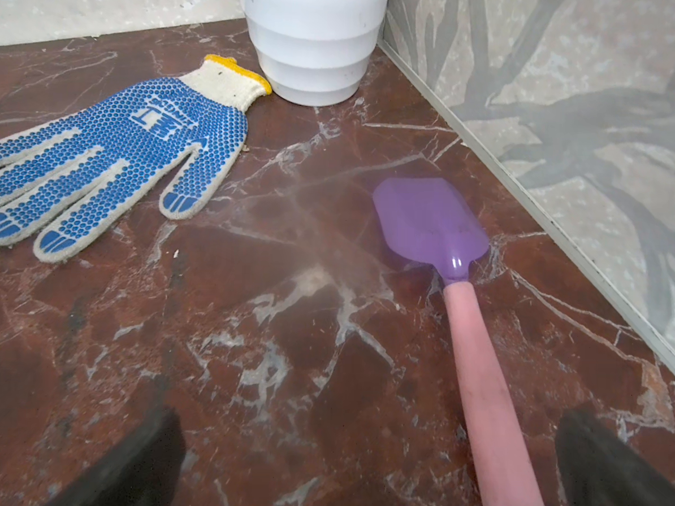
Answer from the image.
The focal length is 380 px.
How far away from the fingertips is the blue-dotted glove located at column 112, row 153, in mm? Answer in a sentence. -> The gap from the gripper tips to the blue-dotted glove located at column 112, row 153 is around 282 mm.
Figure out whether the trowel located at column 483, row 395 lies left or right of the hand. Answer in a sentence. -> Relative to my fingers, the trowel located at column 483, row 395 is on my right.
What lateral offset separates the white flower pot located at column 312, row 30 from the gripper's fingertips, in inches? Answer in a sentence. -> Seen from the wrist camera, the white flower pot located at column 312, row 30 is offset from the fingertips by 1.8 in to the left.
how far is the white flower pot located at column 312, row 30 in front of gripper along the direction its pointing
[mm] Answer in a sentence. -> The white flower pot located at column 312, row 30 lies ahead of the gripper tips, along the gripper axis, by 247 mm.
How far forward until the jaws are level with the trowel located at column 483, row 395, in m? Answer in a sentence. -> In the pointing direction, the distance still to close between the jaws and the trowel located at column 483, row 395 is 0.064 m.
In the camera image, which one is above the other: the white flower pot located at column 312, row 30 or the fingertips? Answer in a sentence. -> In the camera image, the white flower pot located at column 312, row 30 is above the fingertips.
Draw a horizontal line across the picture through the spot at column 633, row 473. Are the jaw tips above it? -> Yes.
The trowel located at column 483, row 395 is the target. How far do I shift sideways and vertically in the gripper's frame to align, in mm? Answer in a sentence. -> To line the gripper up with the trowel located at column 483, row 395 in its own frame, it should move 54 mm to the right and 70 mm down.
